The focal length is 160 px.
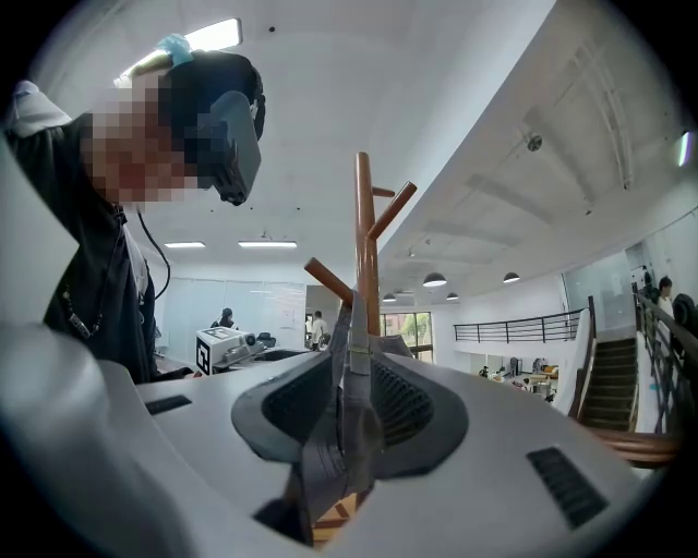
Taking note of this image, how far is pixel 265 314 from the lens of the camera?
12.135 feet

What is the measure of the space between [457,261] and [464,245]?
3.018 feet

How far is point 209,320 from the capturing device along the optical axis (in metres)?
3.34

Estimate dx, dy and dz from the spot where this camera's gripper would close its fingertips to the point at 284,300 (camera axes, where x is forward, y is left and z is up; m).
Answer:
(3.783, 1.620, -0.577)

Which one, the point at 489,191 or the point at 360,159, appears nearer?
the point at 360,159

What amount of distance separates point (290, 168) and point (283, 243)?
133.3 cm

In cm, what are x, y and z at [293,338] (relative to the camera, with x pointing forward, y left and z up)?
(367.9, 133.6, -151.6)

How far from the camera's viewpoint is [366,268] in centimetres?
23.3

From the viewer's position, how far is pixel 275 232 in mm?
3896

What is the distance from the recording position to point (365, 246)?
24.2 cm

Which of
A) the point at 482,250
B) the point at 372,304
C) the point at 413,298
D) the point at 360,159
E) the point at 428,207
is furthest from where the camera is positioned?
the point at 413,298

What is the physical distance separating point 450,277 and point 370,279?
7.49 m

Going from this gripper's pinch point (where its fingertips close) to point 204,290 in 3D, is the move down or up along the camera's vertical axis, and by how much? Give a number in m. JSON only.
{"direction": "down", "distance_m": 0.362}

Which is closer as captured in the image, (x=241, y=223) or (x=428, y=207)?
(x=428, y=207)

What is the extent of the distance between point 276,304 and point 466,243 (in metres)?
5.43

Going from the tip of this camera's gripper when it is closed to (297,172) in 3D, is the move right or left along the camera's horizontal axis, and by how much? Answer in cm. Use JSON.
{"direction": "left", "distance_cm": 86.5}

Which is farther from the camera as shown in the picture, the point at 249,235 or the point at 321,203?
the point at 249,235

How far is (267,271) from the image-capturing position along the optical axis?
13.088ft

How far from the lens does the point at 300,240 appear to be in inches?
170.84

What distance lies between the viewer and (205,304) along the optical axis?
3432mm

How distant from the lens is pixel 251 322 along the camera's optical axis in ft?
11.73

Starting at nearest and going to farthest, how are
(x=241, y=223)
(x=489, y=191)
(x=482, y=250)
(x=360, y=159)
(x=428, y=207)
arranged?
(x=360, y=159), (x=428, y=207), (x=489, y=191), (x=241, y=223), (x=482, y=250)

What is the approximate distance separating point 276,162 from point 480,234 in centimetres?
514.6

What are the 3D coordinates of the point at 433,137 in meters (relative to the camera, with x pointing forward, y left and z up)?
(0.811, -0.533, 0.877)

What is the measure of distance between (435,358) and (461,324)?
198.7 centimetres

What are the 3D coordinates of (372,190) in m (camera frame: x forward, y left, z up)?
(0.283, -0.041, 0.155)

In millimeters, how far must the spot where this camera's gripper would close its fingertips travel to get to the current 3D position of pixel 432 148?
1257
